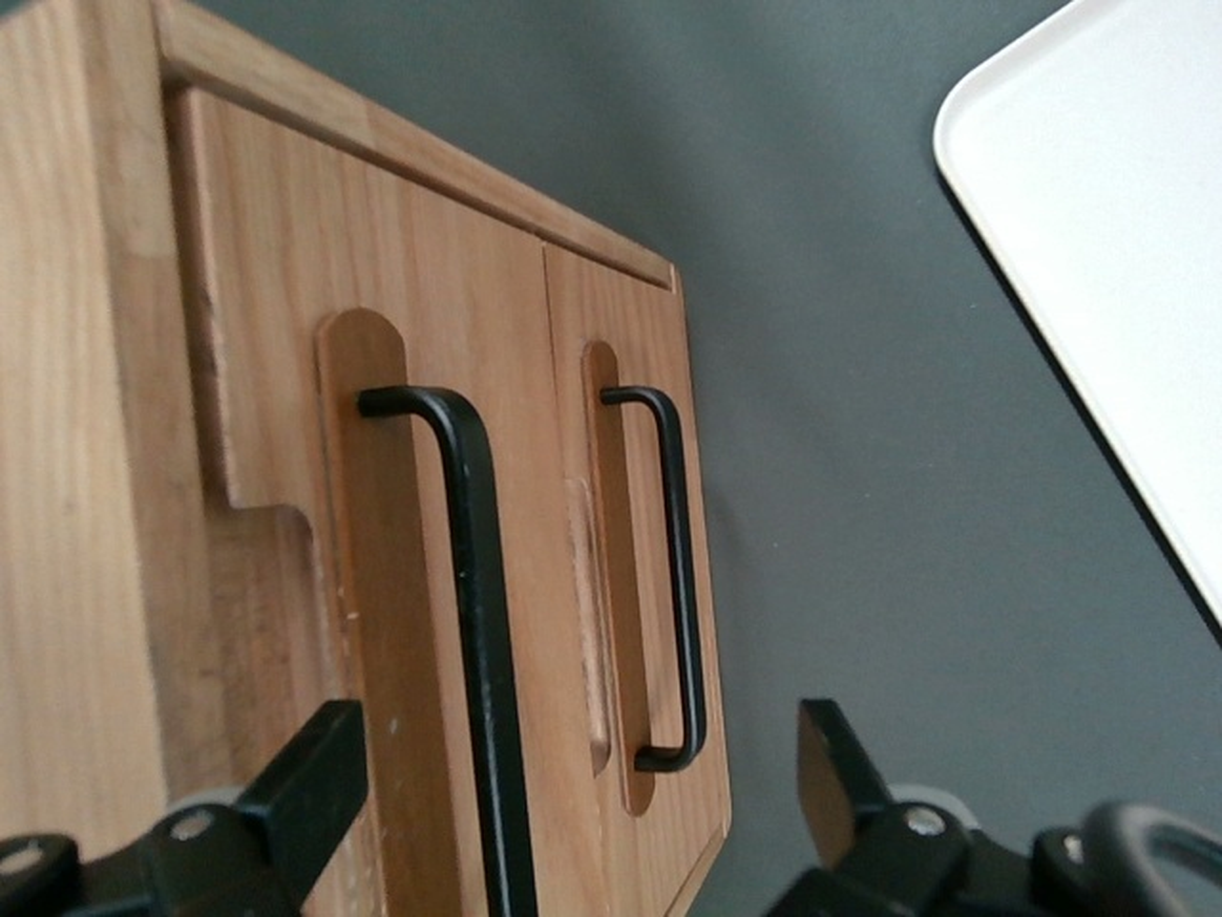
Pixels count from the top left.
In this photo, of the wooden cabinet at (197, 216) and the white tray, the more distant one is the white tray.
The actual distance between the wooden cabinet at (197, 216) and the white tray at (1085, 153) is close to 38.3 centimeters.
